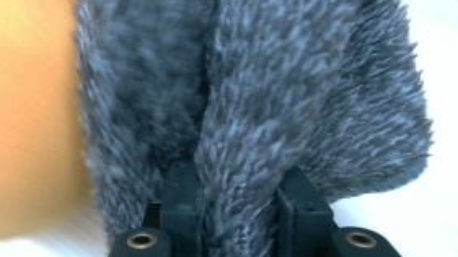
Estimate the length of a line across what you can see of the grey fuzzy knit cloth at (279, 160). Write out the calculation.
Physical size ≈ 9.7 cm
Edge pixels: (88, 160), (426, 160)
Size in pixels = 426 - 88 = 338 px
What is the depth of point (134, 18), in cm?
8.1
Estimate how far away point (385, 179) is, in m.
0.11
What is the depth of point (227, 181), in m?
0.08
